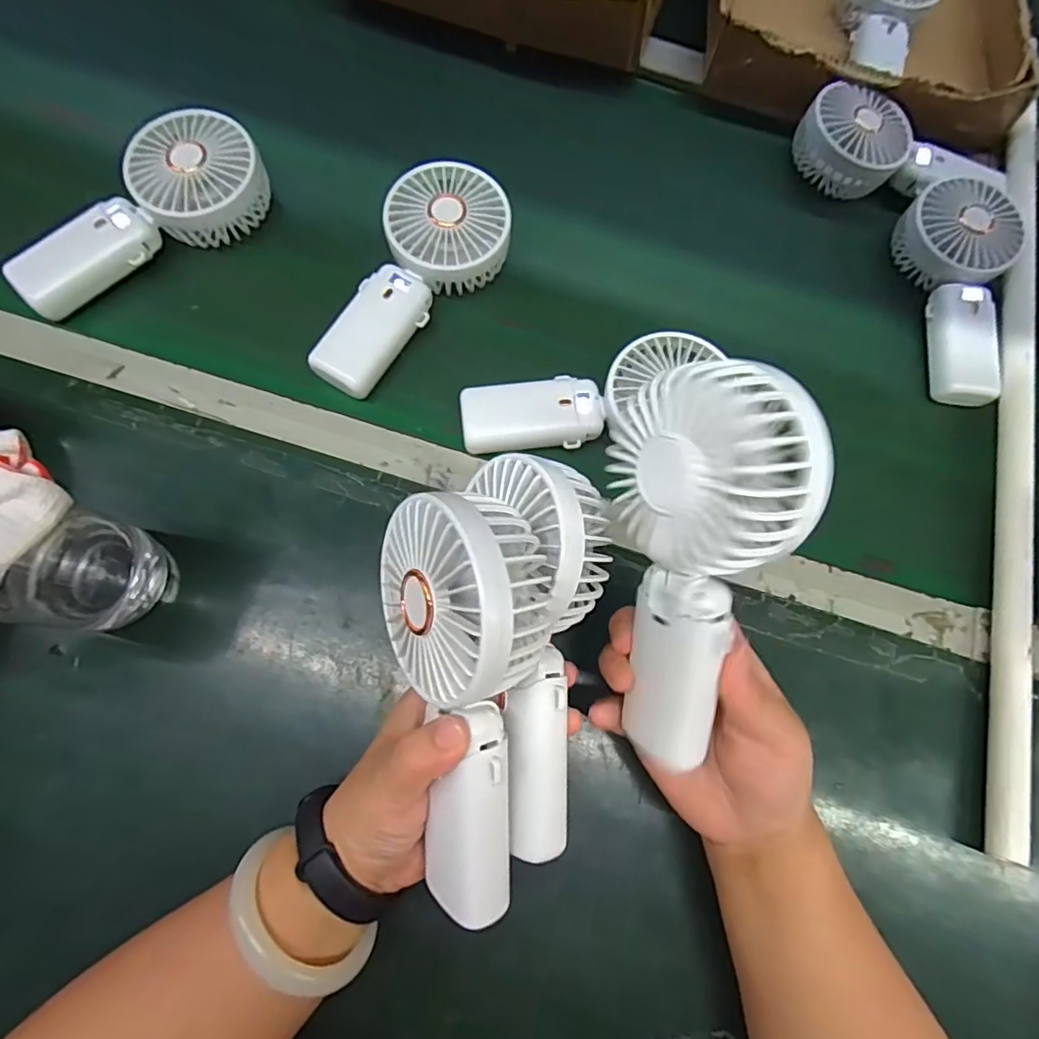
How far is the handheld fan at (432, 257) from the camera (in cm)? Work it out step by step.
Edges: (473, 165), (359, 400)
Physical span ≈ 18.6 cm
Span in the image = sqrt((473 - 359)^2 + (400 - 165)^2) = 261 px
Focal length ≈ 570 px
Distance from the camera = focal length * physical span / span in the image = 570 * 18.6 / 261 = 40.6 cm
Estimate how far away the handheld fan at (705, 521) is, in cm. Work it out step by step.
Edges: (700, 359), (697, 766)
Physical span ≈ 17.7 cm
Span in the image = sqrt((700 - 697)^2 + (766 - 359)^2) = 407 px
Distance from the camera = focal length * physical span / span in the image = 570 * 17.7 / 407 = 24.8 cm
